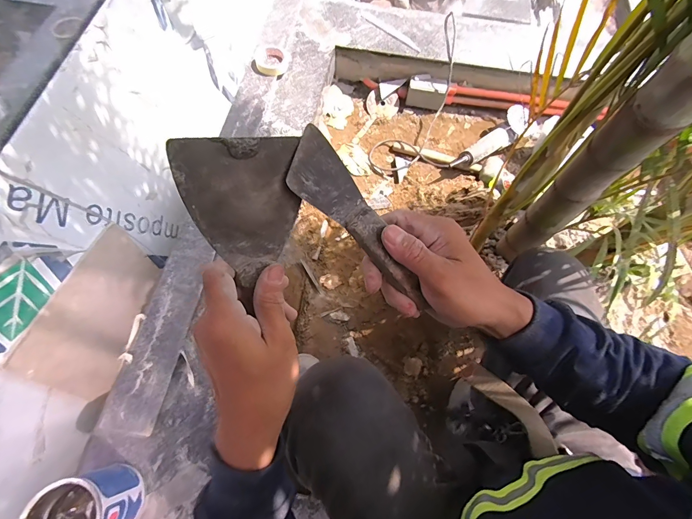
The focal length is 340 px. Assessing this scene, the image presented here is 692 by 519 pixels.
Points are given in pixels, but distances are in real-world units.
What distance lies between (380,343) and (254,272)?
640mm

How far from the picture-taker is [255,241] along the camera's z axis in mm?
255

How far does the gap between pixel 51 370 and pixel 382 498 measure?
728 millimetres

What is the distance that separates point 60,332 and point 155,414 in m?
0.283

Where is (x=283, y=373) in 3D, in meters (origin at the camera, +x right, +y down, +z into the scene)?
(-0.044, 0.081, 0.241)

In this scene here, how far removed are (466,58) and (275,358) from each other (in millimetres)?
1193

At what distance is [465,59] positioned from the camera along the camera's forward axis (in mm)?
1079

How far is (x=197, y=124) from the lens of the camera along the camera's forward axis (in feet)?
3.504

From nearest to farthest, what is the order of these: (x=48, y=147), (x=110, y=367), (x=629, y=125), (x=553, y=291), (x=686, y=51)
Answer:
(x=686, y=51)
(x=629, y=125)
(x=553, y=291)
(x=48, y=147)
(x=110, y=367)

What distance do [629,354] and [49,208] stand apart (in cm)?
90.9

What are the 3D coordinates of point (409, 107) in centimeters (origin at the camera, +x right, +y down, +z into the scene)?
(21.6, -51.2, 113.5)

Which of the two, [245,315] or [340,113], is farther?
[340,113]

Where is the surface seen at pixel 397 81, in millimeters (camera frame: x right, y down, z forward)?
(171, -584, 1104)

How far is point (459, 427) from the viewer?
668mm

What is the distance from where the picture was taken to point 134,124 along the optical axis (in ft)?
2.716

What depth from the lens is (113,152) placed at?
2.593 ft

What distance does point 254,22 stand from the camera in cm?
131.2

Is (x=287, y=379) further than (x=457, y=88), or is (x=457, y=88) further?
(x=457, y=88)

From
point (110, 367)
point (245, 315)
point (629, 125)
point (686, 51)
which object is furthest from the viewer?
point (110, 367)

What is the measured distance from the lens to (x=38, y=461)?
0.674 meters

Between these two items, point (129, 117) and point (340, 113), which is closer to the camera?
point (129, 117)

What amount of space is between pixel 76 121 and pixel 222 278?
2.297ft

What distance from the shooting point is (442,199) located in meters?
0.923
